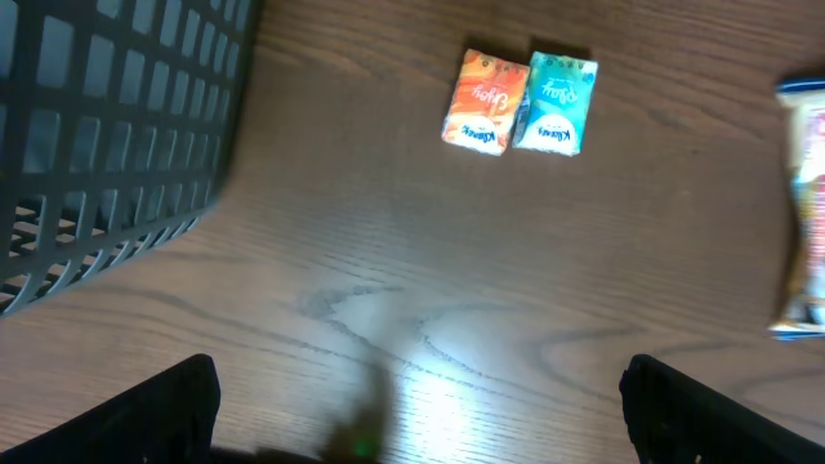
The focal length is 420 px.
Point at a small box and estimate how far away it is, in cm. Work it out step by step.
Pixel: (554, 107)
Endpoints: (545, 150), (564, 57)
Size in the image = sqrt((564 - 545)**2 + (150 - 57)**2) = 95 px
Real size ~ 7.3 cm
Distance from the camera = focal length * real size / size in the image = 420 * 7.3 / 95 = 32.3 cm
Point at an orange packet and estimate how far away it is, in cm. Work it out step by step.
Pixel: (491, 84)
Endpoints: (471, 148), (499, 58)
Size in the image = sqrt((499 - 471)**2 + (148 - 58)**2) = 94 px
Real size ~ 7.3 cm
Distance from the camera = focal length * real size / size in the image = 420 * 7.3 / 94 = 32.6 cm
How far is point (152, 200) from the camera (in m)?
0.26
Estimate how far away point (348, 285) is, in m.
0.39
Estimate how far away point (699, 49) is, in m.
0.35
